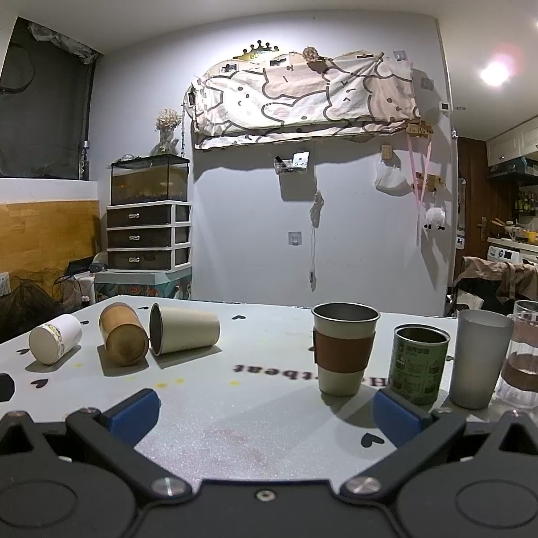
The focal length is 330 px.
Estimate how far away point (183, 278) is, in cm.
139.7
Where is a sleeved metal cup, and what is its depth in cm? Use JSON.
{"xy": [345, 354], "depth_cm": 37.2}
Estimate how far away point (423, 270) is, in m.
1.243
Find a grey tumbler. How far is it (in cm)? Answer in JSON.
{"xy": [480, 359], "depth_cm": 32.2}
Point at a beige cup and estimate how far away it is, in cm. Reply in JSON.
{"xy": [184, 330], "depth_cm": 49.6}
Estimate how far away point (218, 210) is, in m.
1.385
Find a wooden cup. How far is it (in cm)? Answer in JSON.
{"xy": [124, 335], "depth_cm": 45.0}
